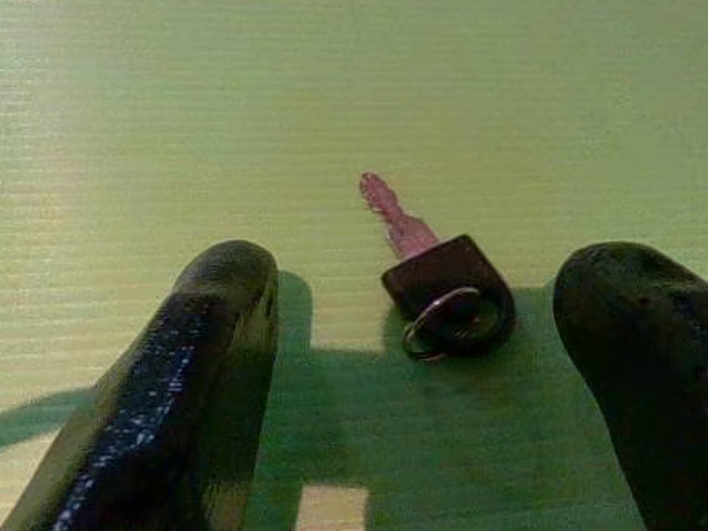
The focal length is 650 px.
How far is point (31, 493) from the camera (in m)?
0.060
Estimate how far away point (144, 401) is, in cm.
6.1
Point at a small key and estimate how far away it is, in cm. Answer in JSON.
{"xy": [456, 301], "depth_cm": 11.3}
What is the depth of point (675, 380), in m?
0.072
